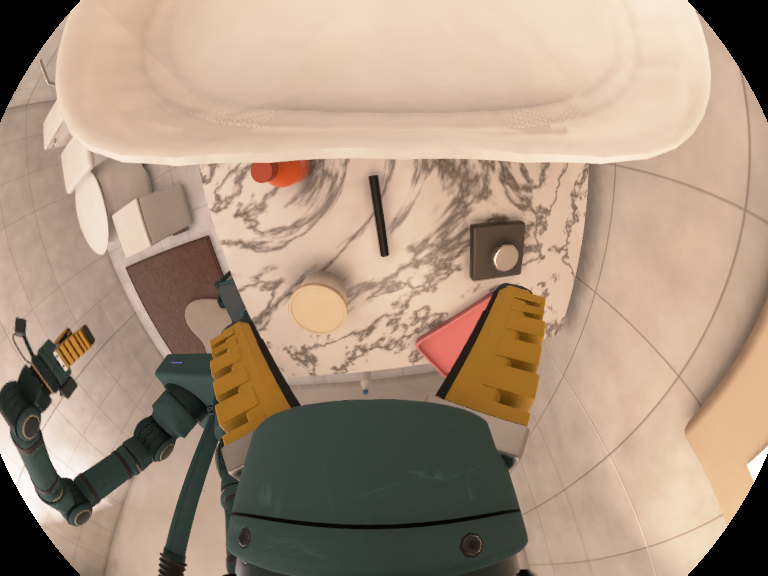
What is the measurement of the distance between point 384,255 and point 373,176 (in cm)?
13.7

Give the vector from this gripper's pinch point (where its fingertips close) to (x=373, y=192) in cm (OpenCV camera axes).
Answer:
(-1.2, -17.1, 26.4)

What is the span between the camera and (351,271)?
0.46 m

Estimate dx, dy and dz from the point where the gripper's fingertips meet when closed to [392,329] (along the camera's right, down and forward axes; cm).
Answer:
(2.3, 6.9, 41.7)

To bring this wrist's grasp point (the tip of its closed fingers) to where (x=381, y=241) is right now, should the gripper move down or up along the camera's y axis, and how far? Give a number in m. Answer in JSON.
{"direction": "up", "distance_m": 0.098}

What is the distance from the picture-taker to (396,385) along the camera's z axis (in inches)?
69.92

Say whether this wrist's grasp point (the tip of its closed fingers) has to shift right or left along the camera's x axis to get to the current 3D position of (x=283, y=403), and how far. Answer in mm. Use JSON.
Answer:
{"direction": "left", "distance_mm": 25}

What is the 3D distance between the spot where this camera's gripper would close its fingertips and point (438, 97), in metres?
0.20

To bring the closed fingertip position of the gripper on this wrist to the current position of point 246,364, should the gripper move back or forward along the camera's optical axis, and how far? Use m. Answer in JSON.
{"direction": "back", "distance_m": 0.037}

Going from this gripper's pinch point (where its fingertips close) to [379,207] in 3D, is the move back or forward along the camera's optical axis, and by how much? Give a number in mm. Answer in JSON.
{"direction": "forward", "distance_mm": 276}

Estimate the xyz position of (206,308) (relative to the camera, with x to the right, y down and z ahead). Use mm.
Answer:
(-1211, 140, 1422)

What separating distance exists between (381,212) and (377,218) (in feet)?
0.04

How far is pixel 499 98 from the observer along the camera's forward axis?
16.6 centimetres

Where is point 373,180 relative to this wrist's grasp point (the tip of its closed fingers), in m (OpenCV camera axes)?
(-0.011, -0.188, 0.254)

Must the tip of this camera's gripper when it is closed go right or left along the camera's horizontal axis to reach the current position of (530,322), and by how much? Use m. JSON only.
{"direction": "right", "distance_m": 0.056}

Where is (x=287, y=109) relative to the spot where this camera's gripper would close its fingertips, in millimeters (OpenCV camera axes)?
(-78, -173, 51)

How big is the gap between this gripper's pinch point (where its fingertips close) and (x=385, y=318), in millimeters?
405

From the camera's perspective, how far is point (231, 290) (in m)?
0.87

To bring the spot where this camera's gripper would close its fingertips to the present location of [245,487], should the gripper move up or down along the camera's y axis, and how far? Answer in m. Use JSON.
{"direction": "down", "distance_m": 0.018}

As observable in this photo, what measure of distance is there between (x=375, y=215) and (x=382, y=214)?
1.2 cm
